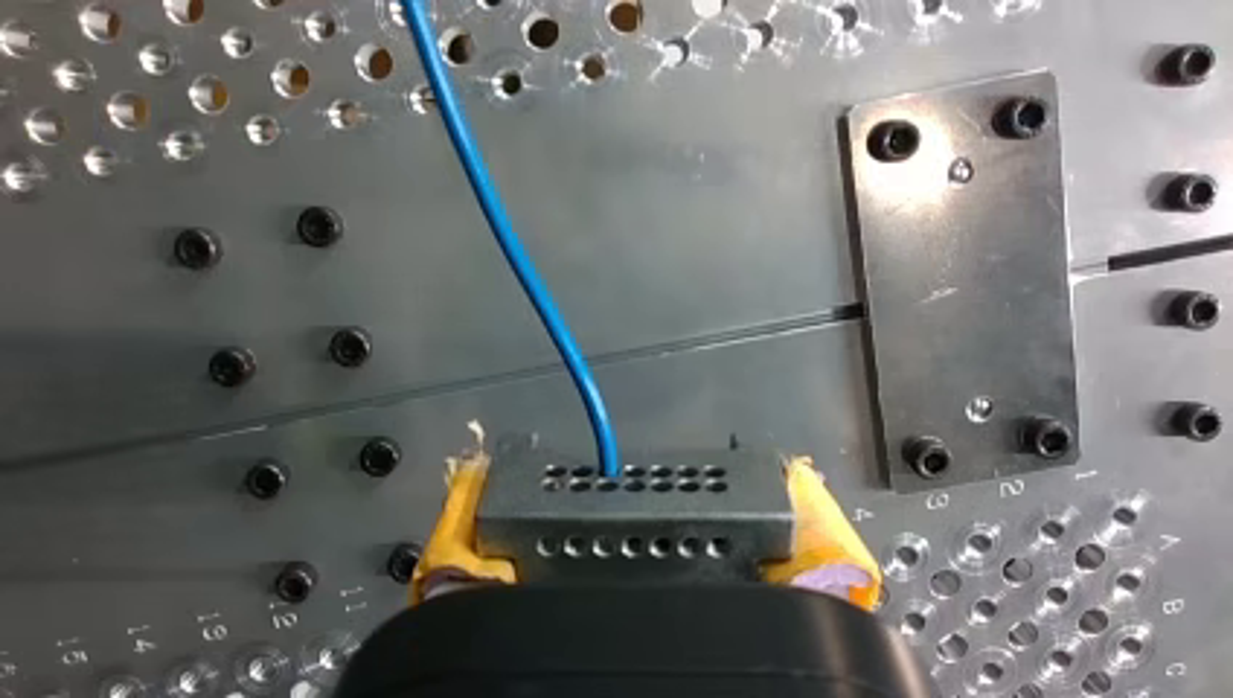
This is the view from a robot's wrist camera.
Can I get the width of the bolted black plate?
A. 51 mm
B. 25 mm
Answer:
A.
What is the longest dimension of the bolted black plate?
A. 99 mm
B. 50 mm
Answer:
A.
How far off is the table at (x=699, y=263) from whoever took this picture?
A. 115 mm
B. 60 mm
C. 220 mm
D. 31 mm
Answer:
C.
